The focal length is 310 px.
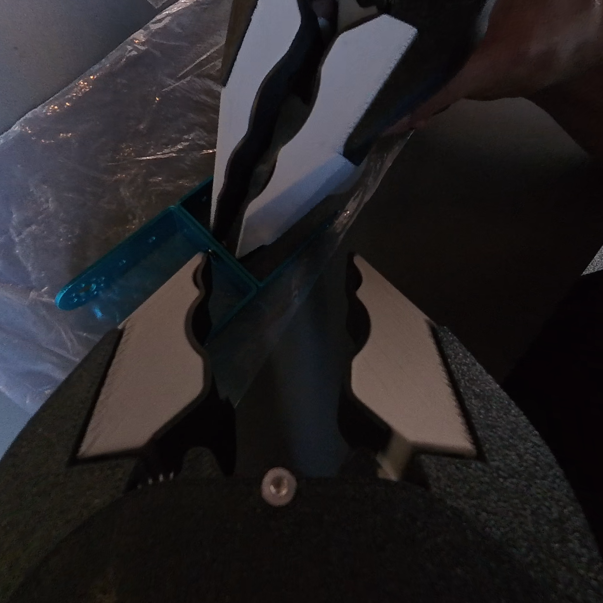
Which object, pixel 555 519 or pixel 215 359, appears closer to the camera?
pixel 555 519

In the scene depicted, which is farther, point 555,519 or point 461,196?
point 461,196

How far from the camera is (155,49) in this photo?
0.582ft

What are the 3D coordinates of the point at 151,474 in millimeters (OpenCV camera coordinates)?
(-30, 34, 63)

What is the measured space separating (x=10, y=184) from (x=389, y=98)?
0.179 m

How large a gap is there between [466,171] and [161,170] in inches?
7.84

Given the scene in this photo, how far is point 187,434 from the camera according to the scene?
0.068 metres

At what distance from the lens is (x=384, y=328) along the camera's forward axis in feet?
0.304

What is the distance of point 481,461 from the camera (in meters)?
0.063

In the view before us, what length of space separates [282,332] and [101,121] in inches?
6.04

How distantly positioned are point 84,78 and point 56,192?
2.88 inches

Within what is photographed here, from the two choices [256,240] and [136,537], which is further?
[256,240]

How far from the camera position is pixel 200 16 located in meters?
0.190

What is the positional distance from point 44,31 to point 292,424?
258 mm

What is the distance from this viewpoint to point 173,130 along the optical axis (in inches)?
6.72

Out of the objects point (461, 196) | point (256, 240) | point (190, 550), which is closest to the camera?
point (190, 550)

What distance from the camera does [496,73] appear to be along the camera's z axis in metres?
0.141

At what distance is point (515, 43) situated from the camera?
13.4 cm

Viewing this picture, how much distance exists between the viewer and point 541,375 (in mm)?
190

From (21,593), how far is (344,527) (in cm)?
4.4

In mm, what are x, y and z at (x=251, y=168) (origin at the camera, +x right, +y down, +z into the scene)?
(-23, -60, 137)

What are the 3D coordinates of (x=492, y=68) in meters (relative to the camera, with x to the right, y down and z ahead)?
(0.083, -0.103, 0.137)

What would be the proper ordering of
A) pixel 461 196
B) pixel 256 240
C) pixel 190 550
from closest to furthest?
pixel 190 550, pixel 256 240, pixel 461 196
